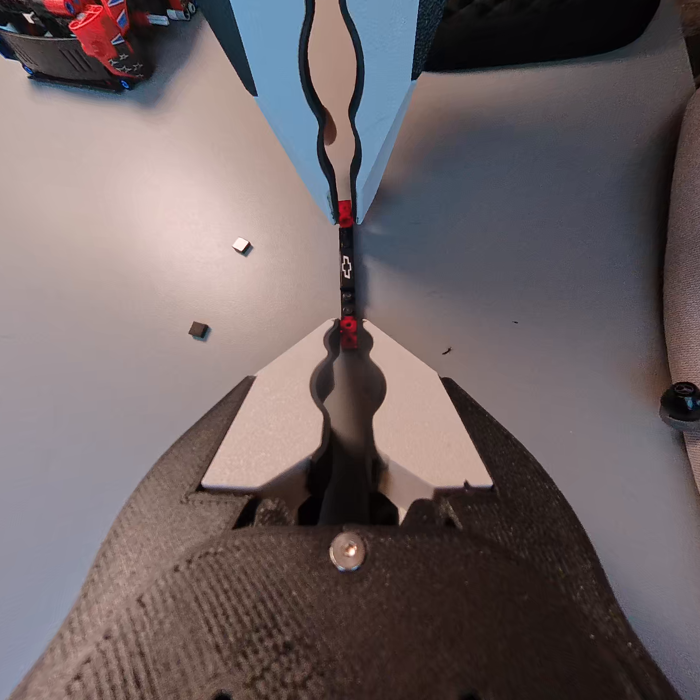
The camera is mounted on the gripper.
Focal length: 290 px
Is it point x=423, y=500 or the grey fabric chair at pixel x=681, y=265 that's closer to the camera? Answer in a sentence.
Answer: Point x=423, y=500 is closer.
Q: distance between the bench at pixel x=113, y=170 and point x=235, y=190? Tell me briefly.
Answer: approx 9.4 cm
I want to know how far the black lego strip at pixel x=347, y=267 is from the camera. Tell me briefly.
Answer: 15.7 cm from the camera.
Between the plain pale grey tabletop at pixel x=113, y=378 and the partly built red-and-black lego model at pixel x=87, y=41, what's closest to the camera? Tell me briefly.
Answer: The plain pale grey tabletop, it seems.
Can you tell how far the bench at pixel x=113, y=170 is from the camera? Answer in a sentence.
Answer: I'd estimate 20.5 cm.
Can you tell how far point x=530, y=234 is from the camera? Answer in a sentence.
Answer: It's 16.3 cm away.
Distance of point x=462, y=496 from the lens? Tell me briefly.
Answer: Around 6.3 cm.
What's the depth of point x=459, y=575 in this frame? Tell me briefly.
Answer: 4.7 cm.
